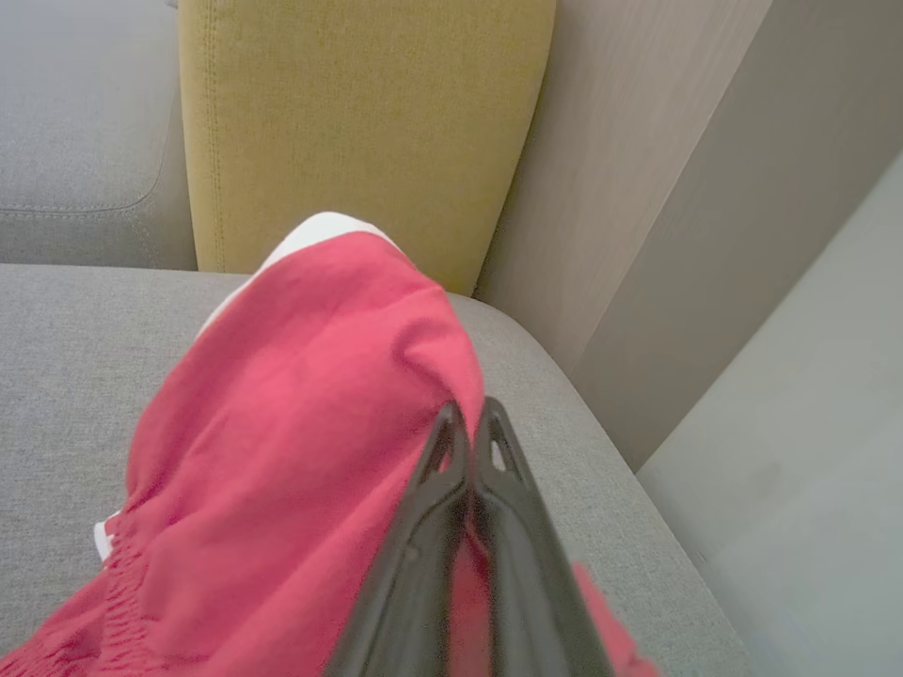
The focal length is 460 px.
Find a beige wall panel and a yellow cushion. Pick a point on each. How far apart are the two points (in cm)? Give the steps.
Beige wall panel: at (663, 189), depth ≈ 34.1 cm
Yellow cushion: at (362, 123), depth ≈ 38.4 cm
Offset in the image plane ≈ 24.4 cm
Depth offset = 38.4 − 34.1 = 4.3 cm
Distance = √(offset in the image plane² + depth offset²) = √(24.4² + 4.3²) = 24.8 cm
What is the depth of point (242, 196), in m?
0.409
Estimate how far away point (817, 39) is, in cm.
28.7
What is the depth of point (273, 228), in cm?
42.6
